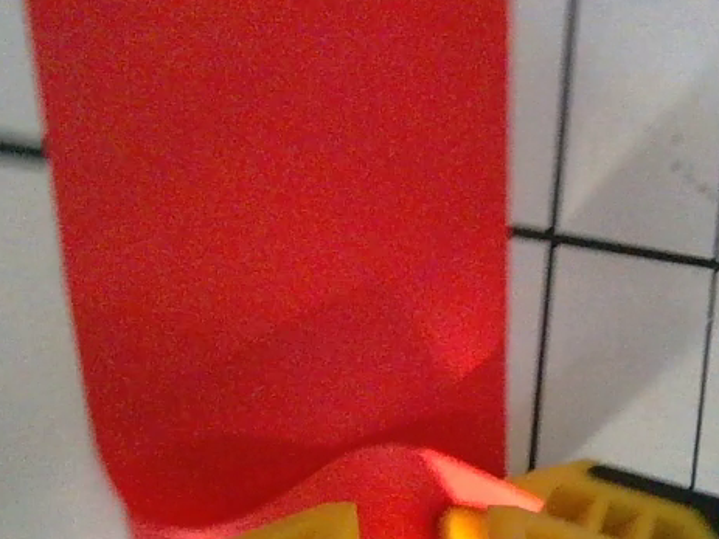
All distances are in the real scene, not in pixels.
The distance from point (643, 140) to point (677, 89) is 1.1 inches.
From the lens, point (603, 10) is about 7.2 inches away.
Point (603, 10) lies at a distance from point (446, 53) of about 2.6 inches.
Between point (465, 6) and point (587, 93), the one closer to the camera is point (465, 6).
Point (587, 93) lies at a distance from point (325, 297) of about 4.2 inches.
